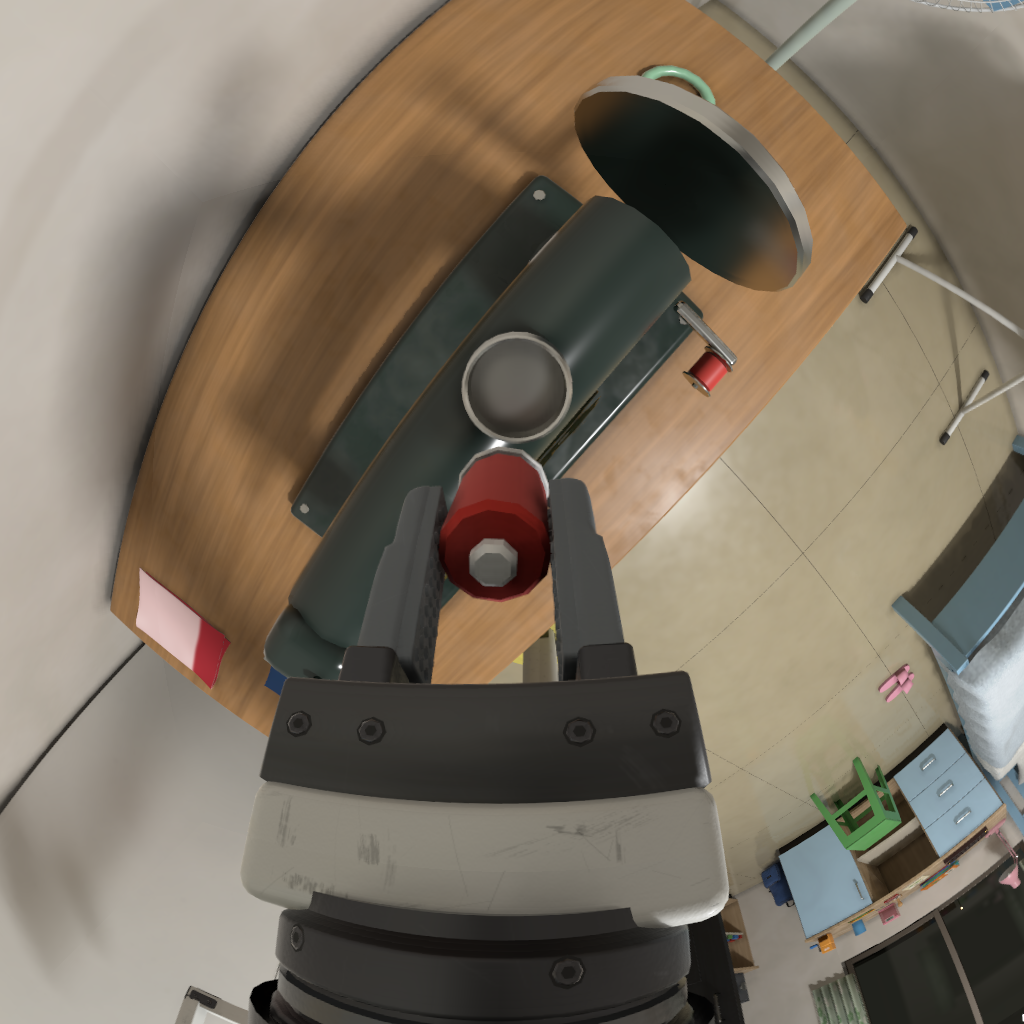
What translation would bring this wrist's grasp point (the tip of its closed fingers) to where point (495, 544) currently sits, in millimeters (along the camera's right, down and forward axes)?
(0, 10, -25)

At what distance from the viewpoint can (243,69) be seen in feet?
0.594

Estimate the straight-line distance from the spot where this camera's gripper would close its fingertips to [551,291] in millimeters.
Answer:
99

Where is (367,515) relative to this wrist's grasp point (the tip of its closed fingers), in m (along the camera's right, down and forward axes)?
(-0.064, 0.004, 0.077)

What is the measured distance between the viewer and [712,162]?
0.435 ft

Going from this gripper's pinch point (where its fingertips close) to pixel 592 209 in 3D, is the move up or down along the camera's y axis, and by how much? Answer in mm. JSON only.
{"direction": "up", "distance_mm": 130}

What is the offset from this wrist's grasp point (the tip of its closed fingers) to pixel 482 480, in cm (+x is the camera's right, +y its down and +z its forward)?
(-0.4, -0.6, -0.5)

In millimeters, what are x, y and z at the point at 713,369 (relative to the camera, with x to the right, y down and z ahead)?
(115, -81, 235)

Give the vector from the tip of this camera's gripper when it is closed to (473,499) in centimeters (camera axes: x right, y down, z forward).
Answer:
(-0.5, -0.1, -1.8)

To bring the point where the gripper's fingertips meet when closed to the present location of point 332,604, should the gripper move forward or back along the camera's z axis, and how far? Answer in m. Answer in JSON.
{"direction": "forward", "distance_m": 0.095}

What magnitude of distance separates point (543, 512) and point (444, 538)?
27 millimetres

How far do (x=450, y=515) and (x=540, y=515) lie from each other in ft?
0.074

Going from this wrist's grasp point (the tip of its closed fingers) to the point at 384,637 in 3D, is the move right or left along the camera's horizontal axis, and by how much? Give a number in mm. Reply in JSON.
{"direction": "left", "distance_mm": 22}

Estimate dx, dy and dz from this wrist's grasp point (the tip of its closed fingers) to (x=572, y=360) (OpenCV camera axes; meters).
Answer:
(0.029, -0.060, 0.050)

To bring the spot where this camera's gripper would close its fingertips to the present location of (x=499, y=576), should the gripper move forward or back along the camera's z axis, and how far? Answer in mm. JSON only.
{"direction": "back", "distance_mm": 23}

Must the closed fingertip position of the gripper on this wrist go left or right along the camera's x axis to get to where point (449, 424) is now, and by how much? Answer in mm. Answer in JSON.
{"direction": "left", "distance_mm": 22}

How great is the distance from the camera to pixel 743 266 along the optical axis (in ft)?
0.640

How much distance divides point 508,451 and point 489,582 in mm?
56

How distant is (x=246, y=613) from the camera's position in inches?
19.89

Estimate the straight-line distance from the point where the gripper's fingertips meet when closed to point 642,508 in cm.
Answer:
33.4
